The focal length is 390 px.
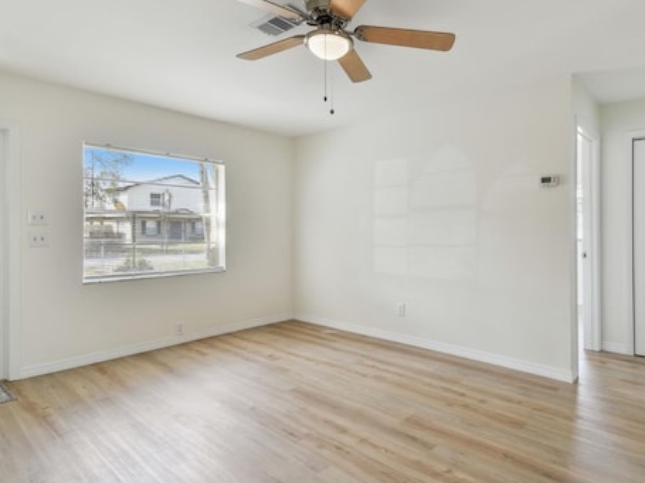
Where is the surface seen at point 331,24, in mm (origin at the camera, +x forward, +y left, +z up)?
(2080, -57, 1183)

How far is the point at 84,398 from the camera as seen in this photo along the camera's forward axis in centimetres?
323

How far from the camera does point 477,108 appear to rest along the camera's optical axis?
3575 mm

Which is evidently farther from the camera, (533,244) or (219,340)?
(219,340)

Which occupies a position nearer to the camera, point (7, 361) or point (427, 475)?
point (427, 475)

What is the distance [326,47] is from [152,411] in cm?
270

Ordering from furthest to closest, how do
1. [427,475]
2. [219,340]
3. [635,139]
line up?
[219,340]
[635,139]
[427,475]

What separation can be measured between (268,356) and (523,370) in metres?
2.42

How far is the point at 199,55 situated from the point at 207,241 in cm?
240

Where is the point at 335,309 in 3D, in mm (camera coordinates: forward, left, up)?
(5125, -202, -872)

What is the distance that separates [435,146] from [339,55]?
2061mm

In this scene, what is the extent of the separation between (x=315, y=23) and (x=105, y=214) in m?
3.03

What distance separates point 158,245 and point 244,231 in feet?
3.41

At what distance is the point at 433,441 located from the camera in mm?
2347

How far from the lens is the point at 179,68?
3.24 metres

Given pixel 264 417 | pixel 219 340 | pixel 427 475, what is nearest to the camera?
pixel 427 475

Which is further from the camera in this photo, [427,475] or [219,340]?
[219,340]

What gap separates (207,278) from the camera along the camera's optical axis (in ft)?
15.8

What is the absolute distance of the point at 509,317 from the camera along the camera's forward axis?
342cm

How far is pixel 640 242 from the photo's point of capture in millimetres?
3518

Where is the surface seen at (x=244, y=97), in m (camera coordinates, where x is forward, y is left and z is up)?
(3.87, 0.73, 1.42)

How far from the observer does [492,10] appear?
2.16m

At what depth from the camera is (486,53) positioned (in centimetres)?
269
